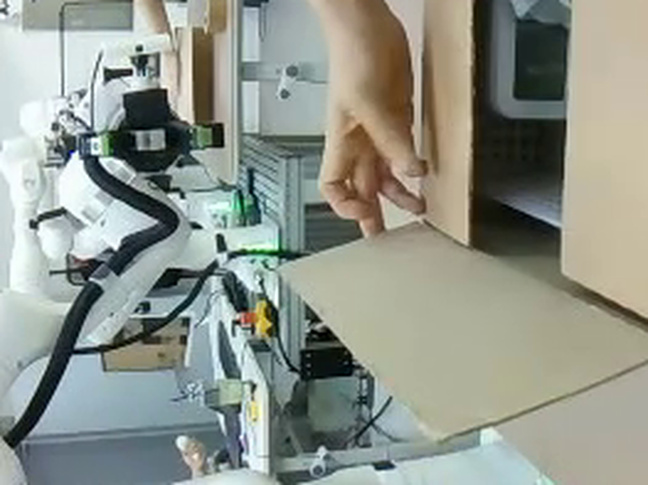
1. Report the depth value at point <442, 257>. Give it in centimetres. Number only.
63.2
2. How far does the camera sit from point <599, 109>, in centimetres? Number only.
43.3
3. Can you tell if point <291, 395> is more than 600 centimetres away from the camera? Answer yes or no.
no
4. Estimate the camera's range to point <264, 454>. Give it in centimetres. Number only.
250.7
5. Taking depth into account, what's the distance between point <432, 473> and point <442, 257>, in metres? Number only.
0.440
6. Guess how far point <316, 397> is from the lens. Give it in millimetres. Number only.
2669
